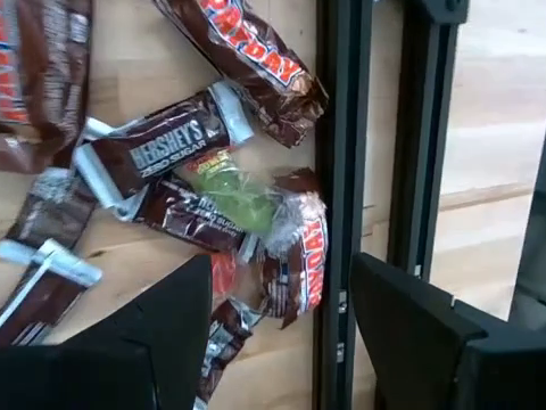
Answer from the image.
Along the camera's viewing axis, the black frame rail seen at [337, 171] is 0.20 meters out.
A straight line from the black frame rail seen at [337, 171] to the PayDay bar seen at [247, 48] would be 0.08 meters long.
In camera coordinates, pixel [457, 125] has a depth of 0.24 meters.
The distance from the camera to pixel [170, 141] is 0.17 meters.
The distance of the green sweet seen at [236, 199] from pixel [93, 154] is about 0.07 meters.
